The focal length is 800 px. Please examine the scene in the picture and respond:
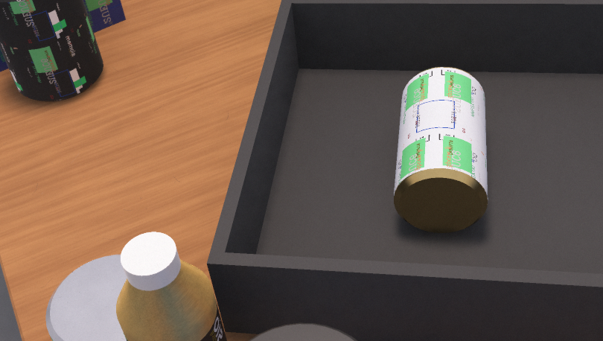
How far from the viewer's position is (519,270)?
474mm

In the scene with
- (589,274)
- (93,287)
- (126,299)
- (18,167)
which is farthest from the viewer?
(18,167)

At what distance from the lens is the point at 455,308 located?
495 millimetres

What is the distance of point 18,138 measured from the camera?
71.9 cm

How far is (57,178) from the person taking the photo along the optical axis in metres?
0.676

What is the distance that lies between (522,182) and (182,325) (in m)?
0.310

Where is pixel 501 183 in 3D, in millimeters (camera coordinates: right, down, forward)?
(155, 10, 623)

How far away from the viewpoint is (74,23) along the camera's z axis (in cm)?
71.1

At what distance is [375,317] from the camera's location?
514mm

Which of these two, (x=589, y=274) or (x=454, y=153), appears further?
(x=454, y=153)

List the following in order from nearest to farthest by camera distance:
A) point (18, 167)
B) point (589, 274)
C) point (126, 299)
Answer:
1. point (126, 299)
2. point (589, 274)
3. point (18, 167)

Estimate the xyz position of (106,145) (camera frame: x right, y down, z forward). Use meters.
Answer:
(-0.171, -0.022, 0.701)

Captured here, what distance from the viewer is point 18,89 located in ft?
2.490

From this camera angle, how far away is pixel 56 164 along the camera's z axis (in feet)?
2.261

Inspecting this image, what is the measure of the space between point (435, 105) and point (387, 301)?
0.168m

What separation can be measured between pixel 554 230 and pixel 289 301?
209 mm

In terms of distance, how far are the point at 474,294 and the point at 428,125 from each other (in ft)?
0.484

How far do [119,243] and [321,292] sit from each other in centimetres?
19.2

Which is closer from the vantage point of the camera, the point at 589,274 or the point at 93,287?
the point at 589,274

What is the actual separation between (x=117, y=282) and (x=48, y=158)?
19.8 centimetres

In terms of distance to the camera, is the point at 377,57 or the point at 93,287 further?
the point at 377,57

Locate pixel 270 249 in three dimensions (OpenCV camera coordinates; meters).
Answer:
(-0.023, 0.059, 0.597)

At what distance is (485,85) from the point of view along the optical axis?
0.708 m
